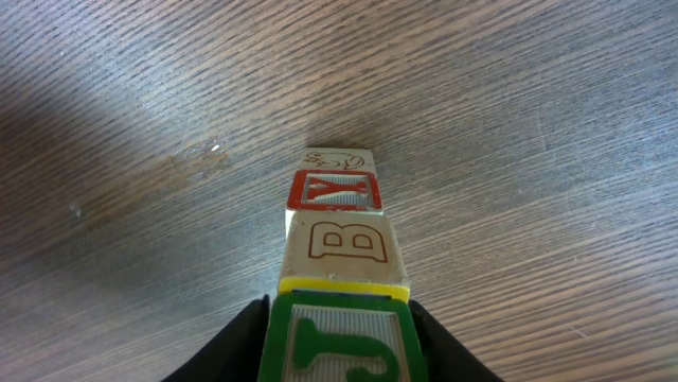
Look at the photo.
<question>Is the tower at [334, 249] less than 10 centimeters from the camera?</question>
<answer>Yes.</answer>
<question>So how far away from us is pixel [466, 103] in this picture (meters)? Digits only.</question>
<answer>0.148</answer>
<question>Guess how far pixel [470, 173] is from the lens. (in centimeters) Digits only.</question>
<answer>16.3</answer>
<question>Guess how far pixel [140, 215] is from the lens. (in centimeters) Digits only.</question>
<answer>17.5</answer>
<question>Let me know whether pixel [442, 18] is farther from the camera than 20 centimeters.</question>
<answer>No.</answer>
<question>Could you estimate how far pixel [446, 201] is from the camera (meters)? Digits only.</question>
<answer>0.170</answer>
